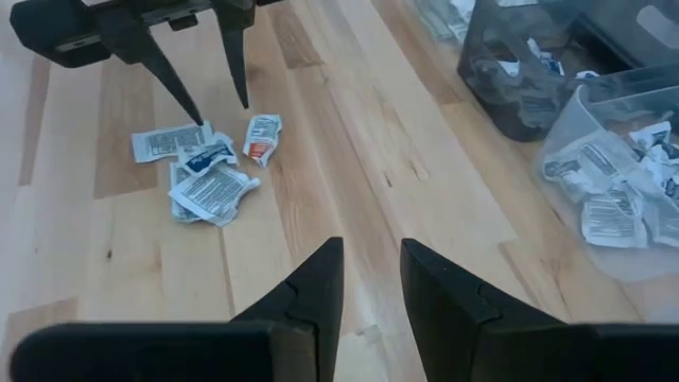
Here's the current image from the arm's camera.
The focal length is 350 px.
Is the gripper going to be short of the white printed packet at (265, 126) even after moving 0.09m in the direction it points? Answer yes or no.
Yes.
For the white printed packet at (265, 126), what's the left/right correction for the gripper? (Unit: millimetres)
75mm to the left.
